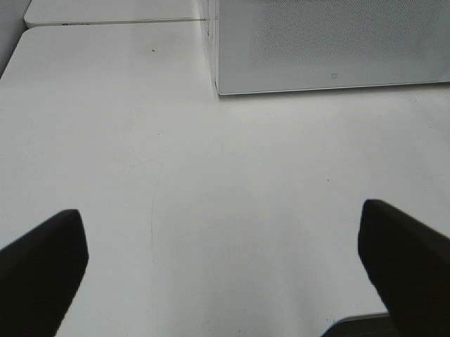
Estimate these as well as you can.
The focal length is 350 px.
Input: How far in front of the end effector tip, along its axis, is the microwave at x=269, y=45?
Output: 413 millimeters
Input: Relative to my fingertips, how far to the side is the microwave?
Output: 71 millimeters right
